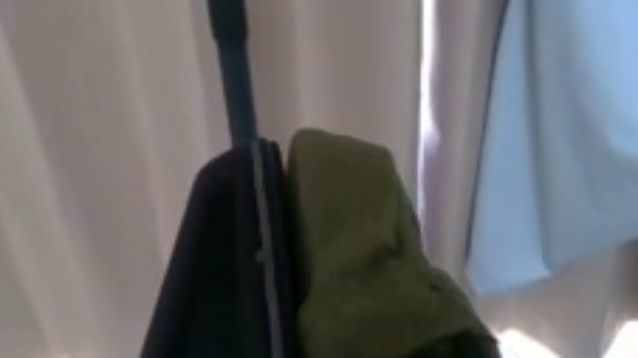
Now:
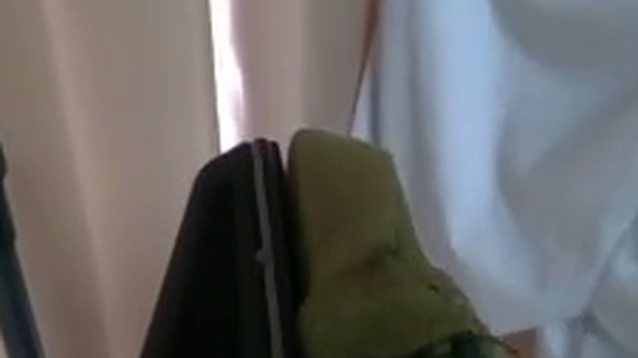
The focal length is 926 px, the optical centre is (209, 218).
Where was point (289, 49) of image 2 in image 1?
out of view
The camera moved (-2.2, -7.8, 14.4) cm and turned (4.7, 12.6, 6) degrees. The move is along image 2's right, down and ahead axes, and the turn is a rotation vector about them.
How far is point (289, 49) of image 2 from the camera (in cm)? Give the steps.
In image 1: out of view, so can't triangulate
Depth ≈ 62.0 cm
